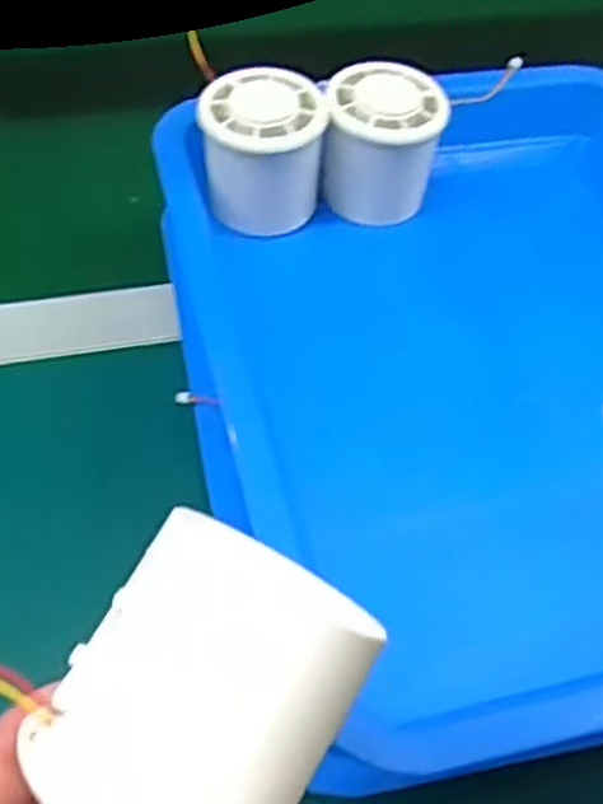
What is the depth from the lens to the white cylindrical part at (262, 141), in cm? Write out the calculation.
Edge pixels: (262, 66), (262, 237)
True span across the view: about 7.8 cm
Apparent span = 237 - 66 = 171 px
Focal length: about 940 px
Distance from the camera = focal length * true span / apparent span = 940 * 7.8 / 171 = 42.9 cm
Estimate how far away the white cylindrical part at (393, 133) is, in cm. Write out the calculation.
Edge pixels: (386, 61), (386, 226)
True span across the view: about 7.8 cm
Apparent span = 226 - 61 = 165 px
Distance from the camera = focal length * true span / apparent span = 940 * 7.8 / 165 = 44.4 cm
